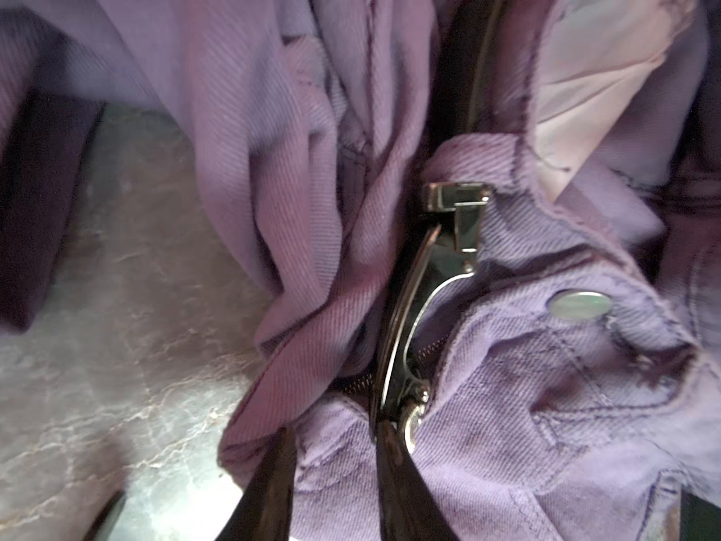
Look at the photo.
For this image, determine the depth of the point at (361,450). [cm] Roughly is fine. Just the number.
12
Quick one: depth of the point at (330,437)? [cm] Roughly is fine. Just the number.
11
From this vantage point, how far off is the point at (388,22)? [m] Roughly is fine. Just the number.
0.09
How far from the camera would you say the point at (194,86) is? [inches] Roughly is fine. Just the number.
3
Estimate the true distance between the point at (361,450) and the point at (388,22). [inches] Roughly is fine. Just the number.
5
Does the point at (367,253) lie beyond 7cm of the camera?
Yes.
